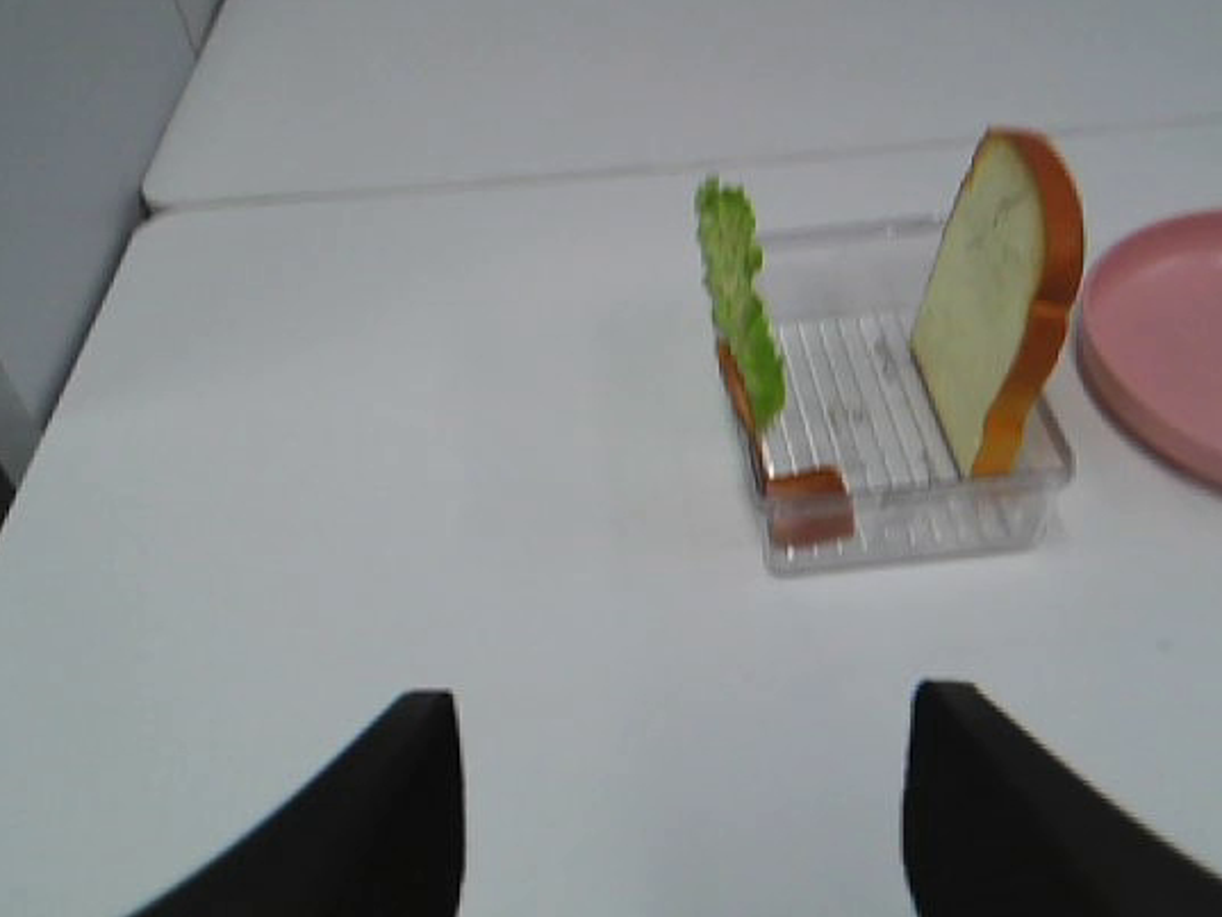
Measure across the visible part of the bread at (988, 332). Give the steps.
Real size ~ 14.4 cm
Opposite edges: (952, 451), (1047, 143)
Apparent size = sqrt((1047 - 952)**2 + (451 - 143)**2) = 322 px
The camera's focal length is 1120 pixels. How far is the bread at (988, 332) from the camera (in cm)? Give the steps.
Distance from the camera = focal length * real size / apparent size = 1120 * 14.4 / 322 = 50.1 cm
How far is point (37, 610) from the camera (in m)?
0.490
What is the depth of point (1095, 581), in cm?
48.2
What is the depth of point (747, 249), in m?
0.535
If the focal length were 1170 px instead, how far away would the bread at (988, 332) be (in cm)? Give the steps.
Distance from the camera = focal length * real size / apparent size = 1170 * 14.4 / 322 = 52.3 cm
